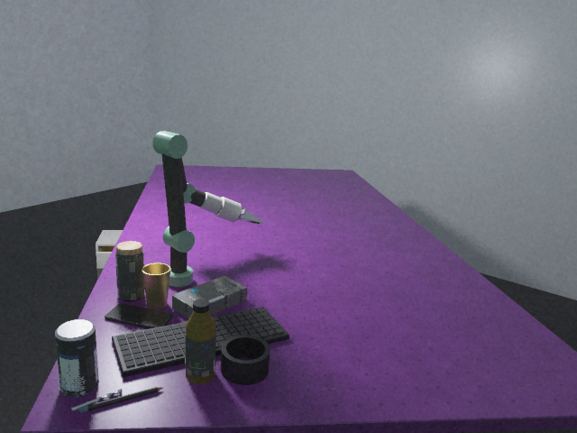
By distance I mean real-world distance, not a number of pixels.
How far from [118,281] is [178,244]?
170 millimetres

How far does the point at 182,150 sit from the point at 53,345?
1624mm

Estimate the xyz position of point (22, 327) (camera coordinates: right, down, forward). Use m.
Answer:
(-1.369, 0.574, 2.341)

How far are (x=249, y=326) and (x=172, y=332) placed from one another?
0.17m

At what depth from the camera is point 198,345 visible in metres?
0.85

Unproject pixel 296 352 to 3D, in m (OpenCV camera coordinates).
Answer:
(0.015, 0.286, 0.997)

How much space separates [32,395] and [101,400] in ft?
4.52

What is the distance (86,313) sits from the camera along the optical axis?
1070 mm

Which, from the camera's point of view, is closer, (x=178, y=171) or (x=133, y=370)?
(x=133, y=370)

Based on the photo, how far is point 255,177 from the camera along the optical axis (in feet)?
7.98

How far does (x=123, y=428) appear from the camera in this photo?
0.75 m

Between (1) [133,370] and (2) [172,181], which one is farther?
(2) [172,181]

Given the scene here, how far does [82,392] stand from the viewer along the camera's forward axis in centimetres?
80.6

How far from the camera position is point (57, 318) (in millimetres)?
2446

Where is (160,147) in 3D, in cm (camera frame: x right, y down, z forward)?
(-30.4, -16.4, 110.1)

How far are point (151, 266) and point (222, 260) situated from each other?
0.31 metres

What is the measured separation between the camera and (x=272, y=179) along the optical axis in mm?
2418

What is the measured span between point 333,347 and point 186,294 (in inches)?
14.48

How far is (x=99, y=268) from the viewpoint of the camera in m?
2.17

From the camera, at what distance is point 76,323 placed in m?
0.81
